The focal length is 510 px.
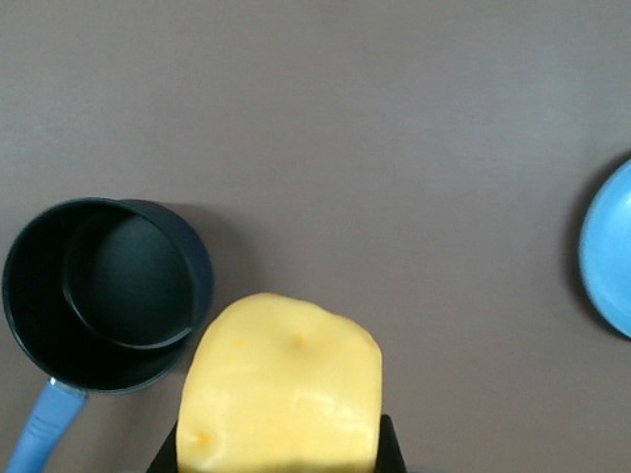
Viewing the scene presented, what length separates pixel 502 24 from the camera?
0.464 meters

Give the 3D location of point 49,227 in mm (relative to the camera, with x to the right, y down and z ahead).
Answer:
(-238, -7, 453)

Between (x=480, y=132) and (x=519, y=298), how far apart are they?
6.53 inches

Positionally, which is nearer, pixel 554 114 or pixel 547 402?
pixel 554 114

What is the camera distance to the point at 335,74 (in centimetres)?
47.6

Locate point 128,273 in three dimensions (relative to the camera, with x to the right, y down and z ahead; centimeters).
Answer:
(-18.7, 3.8, 50.6)

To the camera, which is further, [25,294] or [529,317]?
[529,317]

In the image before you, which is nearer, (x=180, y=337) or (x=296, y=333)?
(x=296, y=333)

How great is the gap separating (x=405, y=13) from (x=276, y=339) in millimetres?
412

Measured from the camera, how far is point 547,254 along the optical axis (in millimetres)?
487

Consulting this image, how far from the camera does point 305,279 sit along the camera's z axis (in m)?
0.501

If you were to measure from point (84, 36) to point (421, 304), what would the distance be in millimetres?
410

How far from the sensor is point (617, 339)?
49.4 centimetres

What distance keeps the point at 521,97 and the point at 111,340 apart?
0.462 meters

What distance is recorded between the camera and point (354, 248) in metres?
0.495

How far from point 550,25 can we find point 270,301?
0.439 m

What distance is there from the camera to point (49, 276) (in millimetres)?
485

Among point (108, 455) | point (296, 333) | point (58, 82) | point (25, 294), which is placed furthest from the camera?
point (108, 455)

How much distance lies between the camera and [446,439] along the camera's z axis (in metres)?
0.515

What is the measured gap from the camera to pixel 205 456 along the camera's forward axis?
12.5cm

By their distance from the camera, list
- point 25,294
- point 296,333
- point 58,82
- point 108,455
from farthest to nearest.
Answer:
point 108,455 → point 58,82 → point 25,294 → point 296,333

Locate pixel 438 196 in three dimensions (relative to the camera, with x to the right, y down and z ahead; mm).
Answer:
(117, -38, 485)

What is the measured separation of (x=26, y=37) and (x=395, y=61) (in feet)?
1.136
